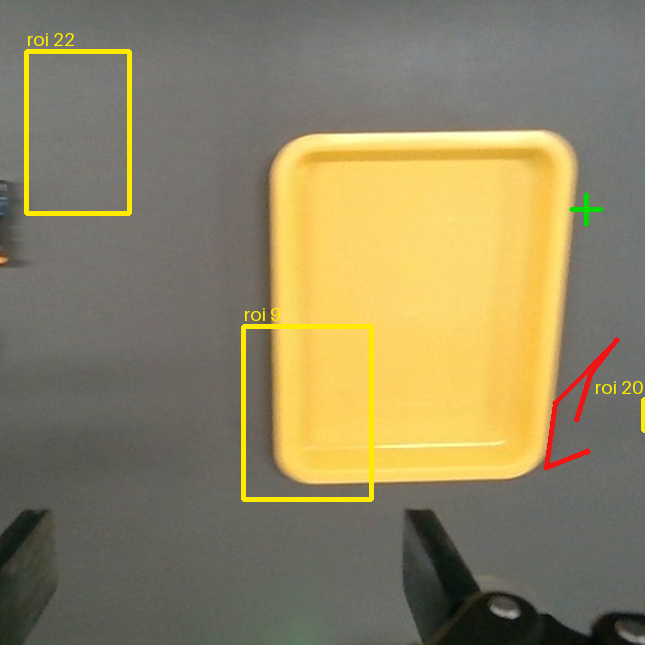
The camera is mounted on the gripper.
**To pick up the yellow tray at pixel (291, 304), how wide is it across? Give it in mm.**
273 millimetres.

